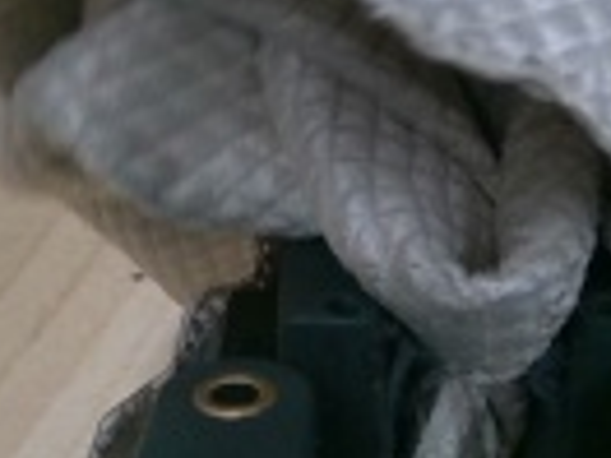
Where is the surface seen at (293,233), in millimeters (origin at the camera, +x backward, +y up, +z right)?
(-90, 0, -1)

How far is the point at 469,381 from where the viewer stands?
85 mm

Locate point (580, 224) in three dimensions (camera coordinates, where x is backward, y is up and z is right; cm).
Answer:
(-8.0, 0.0, 2.2)

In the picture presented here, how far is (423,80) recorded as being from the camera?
8.5cm

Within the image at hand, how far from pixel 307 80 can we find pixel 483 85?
0.60 inches

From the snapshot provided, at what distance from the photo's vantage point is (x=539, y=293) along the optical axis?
7.8 cm

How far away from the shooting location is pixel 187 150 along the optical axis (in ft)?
0.296

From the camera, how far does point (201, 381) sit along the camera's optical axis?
0.076 m

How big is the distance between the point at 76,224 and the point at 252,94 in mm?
122

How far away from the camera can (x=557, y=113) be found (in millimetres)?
82

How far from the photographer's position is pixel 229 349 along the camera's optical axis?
0.299 ft

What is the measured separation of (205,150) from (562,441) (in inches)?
1.54

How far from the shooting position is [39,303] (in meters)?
0.196

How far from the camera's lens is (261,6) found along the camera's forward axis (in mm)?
86

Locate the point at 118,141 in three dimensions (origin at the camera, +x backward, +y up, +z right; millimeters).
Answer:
(-90, 8, -17)
